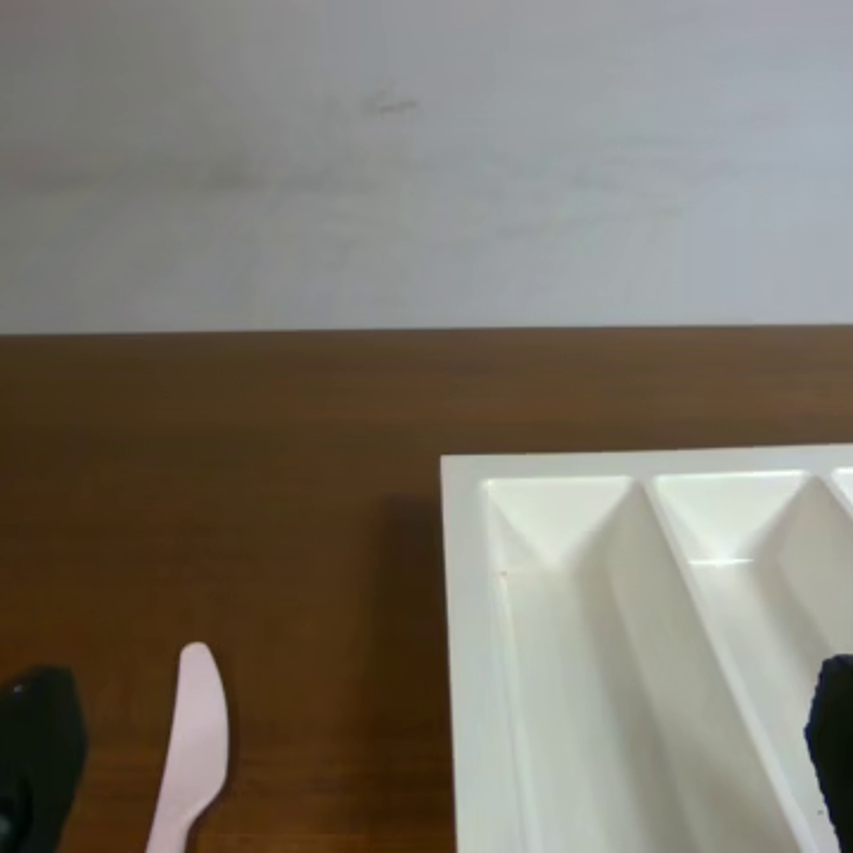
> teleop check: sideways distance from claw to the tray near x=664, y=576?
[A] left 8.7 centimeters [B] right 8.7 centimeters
B
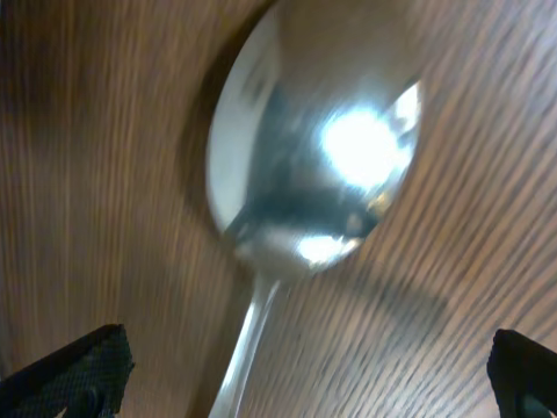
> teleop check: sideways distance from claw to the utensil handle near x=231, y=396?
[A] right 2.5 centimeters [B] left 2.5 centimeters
B
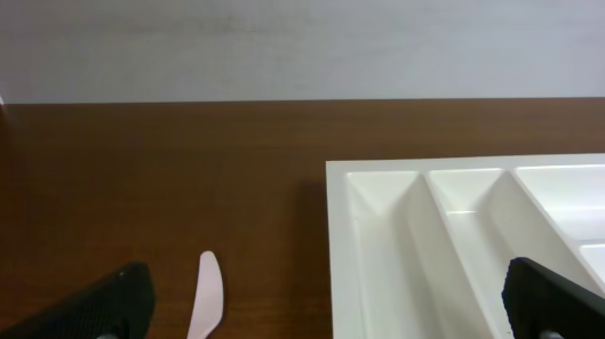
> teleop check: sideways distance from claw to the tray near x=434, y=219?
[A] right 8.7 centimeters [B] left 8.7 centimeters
A
